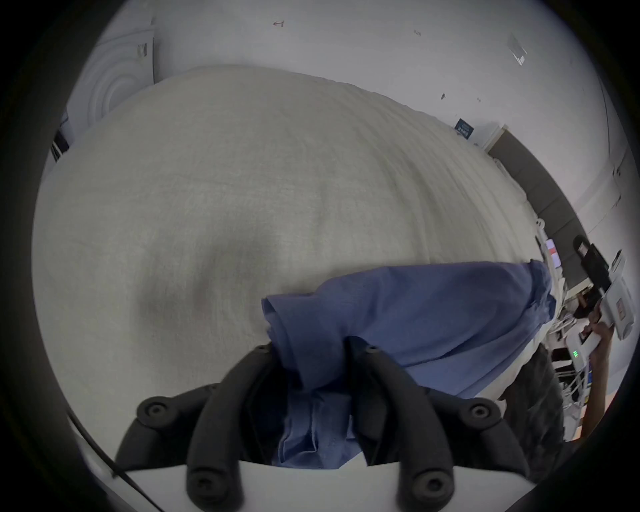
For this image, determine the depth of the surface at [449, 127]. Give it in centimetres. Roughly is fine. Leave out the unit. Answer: 81
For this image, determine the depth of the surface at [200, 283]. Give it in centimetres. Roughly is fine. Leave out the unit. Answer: 11
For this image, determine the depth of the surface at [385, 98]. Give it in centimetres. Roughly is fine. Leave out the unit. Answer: 63
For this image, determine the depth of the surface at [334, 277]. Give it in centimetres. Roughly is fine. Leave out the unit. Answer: 13
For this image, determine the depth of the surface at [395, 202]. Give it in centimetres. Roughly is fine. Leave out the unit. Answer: 20
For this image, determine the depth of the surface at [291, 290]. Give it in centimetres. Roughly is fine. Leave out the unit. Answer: 12
